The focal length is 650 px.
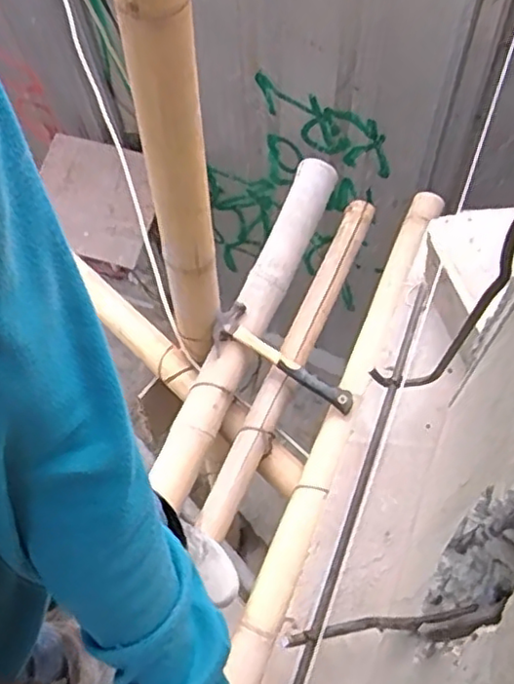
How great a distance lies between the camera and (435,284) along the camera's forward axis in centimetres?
67.4

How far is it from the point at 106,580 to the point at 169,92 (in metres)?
0.677

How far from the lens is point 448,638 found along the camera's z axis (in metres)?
0.318

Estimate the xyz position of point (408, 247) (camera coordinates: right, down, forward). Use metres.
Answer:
(0.328, -0.203, 1.400)

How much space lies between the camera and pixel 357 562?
570 millimetres

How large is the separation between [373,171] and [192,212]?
89.8cm

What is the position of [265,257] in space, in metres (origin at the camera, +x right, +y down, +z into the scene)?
(0.019, -0.180, 1.393)

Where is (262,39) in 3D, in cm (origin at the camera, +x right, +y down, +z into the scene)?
(1.5, -72.7, 157.7)

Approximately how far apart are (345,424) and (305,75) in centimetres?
89.7

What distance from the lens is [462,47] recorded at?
1385mm

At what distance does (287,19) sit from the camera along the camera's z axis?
59.20 inches

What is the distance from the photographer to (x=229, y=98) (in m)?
1.769

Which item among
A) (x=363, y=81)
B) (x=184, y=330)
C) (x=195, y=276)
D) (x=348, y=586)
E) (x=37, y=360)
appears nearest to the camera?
(x=37, y=360)

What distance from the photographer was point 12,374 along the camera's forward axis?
0.927 feet

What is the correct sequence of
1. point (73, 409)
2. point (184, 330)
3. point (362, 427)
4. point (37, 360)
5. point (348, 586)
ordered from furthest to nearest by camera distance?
point (184, 330)
point (362, 427)
point (348, 586)
point (73, 409)
point (37, 360)

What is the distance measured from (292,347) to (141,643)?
38.05 inches

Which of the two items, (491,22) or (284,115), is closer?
(491,22)

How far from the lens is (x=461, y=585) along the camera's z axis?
371mm

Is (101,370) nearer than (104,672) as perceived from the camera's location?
Yes

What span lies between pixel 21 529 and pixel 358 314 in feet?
6.687

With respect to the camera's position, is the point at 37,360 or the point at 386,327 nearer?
the point at 37,360

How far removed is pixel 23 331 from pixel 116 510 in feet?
0.420

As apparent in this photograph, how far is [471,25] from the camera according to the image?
1326 millimetres
